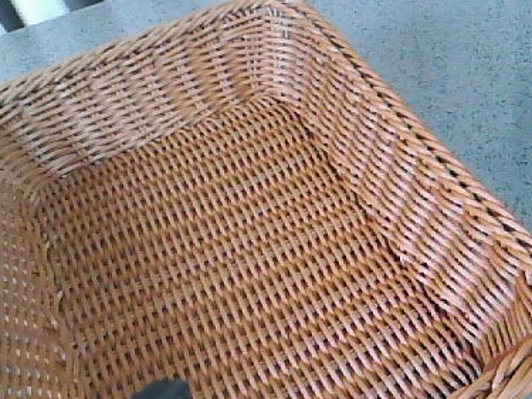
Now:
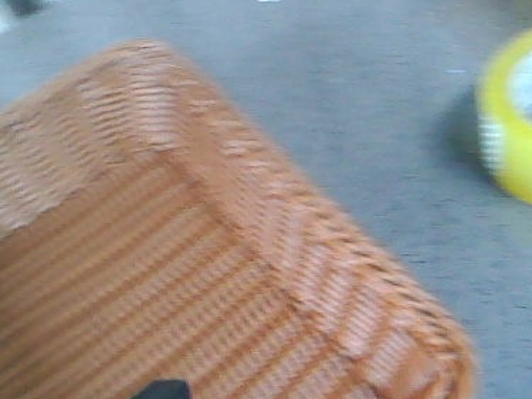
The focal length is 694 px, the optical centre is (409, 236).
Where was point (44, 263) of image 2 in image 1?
[148, 183]
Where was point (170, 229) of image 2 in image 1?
[276, 171]
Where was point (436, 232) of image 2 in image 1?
out of view
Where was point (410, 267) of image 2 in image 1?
hidden
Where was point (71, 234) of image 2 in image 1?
[179, 162]
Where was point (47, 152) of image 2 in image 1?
[172, 82]
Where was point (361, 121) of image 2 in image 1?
[478, 106]
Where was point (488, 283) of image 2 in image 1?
out of view
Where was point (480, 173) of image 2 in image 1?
out of view
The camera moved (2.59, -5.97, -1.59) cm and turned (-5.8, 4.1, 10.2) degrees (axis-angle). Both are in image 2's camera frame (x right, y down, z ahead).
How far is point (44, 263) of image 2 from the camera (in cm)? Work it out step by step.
Match in image 1: (148, 183)
Lens distortion: small
Corrected for the turn = (148, 183) rotated by (5.8, -4.1, -10.2) degrees = (75, 163)
Shift in y = 163 - 263 = -100 px
Pixels from centre = 163 - 236 = -73 px
Depth = (focal length * move down - pixels from centre * move ahead) / shift = (694 * (-5.97) - (-73) * (-1.59)) / (-100) = (-4143.18 - 116.07) / (-100) = -4259.25 / (-100) = 42.6 cm
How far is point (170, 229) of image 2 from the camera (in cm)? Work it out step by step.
Match in image 1: (276, 171)
Lens distortion: small
Corrected for the turn = (276, 171) rotated by (5.8, -4.1, -10.2) degrees = (206, 128)
Shift in y = 128 - 229 = -101 px
Pixels from centre = 128 - 236 = -108 px
Depth = (focal length * move down - pixels from centre * move ahead) / shift = (694 * (-5.97) - (-108) * (-1.59)) / (-101) = (-4143.18 - 171.72) / (-101) = -4314.9 / (-101) = 42.7 cm
